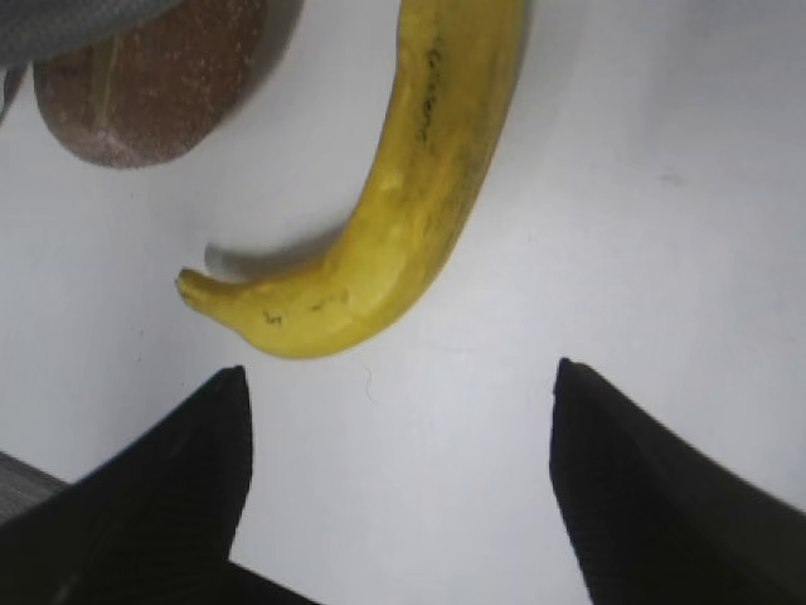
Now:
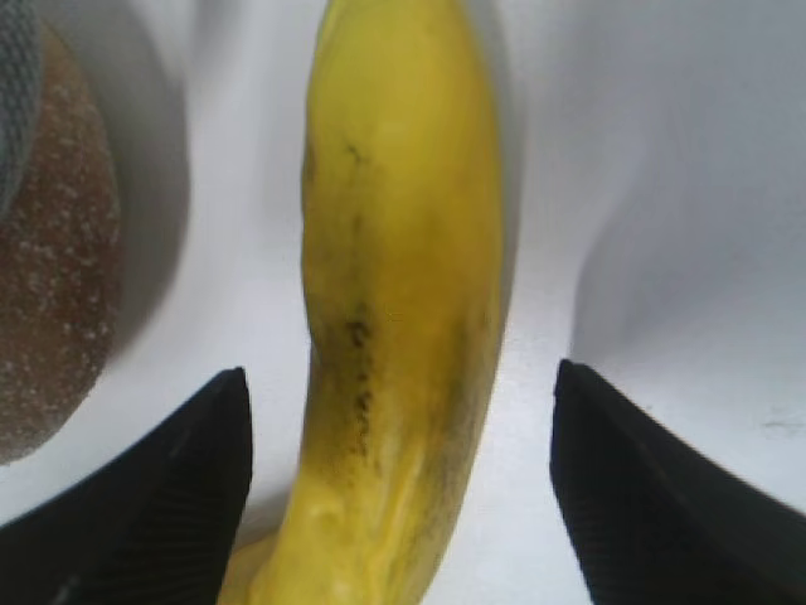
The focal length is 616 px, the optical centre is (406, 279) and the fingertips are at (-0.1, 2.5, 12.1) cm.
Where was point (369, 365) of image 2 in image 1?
[437, 79]
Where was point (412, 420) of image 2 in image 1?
[456, 118]
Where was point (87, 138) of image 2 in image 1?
out of view
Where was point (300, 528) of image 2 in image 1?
[372, 200]
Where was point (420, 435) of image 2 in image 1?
[459, 129]
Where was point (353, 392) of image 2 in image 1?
[424, 97]
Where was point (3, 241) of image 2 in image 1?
out of view
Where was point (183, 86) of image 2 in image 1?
out of view
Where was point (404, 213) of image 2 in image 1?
out of view
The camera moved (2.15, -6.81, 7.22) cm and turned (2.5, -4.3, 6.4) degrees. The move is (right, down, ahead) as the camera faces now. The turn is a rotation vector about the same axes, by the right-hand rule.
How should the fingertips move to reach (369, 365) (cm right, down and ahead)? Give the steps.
In image 1: (437, 79)
Lens distortion: small
Corrected for the turn = (437, 79) rotated by (-2.5, 4.3, -6.4) degrees = (462, 103)
Parallax in y = 103 - 365 = -262 px
Pixels from centre = 103 - 279 = -176 px
Depth = (focal length * move down - pixels from centre * move ahead) / parallax = (616 * (-6.81) - (-176) * 7.22) / (-262) = (-4194.96 - (-1270.72)) / (-262) = -2924.24 / (-262) = 11.2 cm
Right of the camera = (x - centre x) * depth / focal length = (369 - 406) * 11.2 / 616 = -0.7 cm
Down from the camera = (y - centre y) * depth / focal length = (365 - 279) * 11.2 / 616 = 1.6 cm
From the fingertips = (right, down, depth) - fingertips = (-0.7, 1.6, 11.2) - (-0.1, 2.5, 12.1) = (-0.6, -0.9, -0.9) cm
If I closed now, would that point be between the fingertips? maybe
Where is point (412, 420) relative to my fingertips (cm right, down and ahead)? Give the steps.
In image 1: (456, 118)
Lens distortion: small
Corrected for the turn = (456, 118) rotated by (-2.5, 4.3, -6.4) degrees = (485, 138)
Parallax in y = 138 - 420 = -282 px
Pixels from centre = 138 - 279 = -141 px
Depth = (focal length * move down - pixels from centre * move ahead) / parallax = (616 * (-6.81) - (-141) * 7.22) / (-282) = (-4194.96 - (-1018.02)) / (-282) = -3176.94 / (-282) = 11.3 cm
Right of the camera = (x - centre x) * depth / focal length = (412 - 406) * 11.3 / 616 = 0.1 cm
Down from the camera = (y - centre y) * depth / focal length = (420 - 279) * 11.3 / 616 = 2.6 cm
From the fingertips = (right, down, depth) - fingertips = (0.1, 2.6, 11.3) - (-0.1, 2.5, 12.1) = (0.2, 0.1, -0.8) cm
If I closed now, would that point be between the fingertips? yes
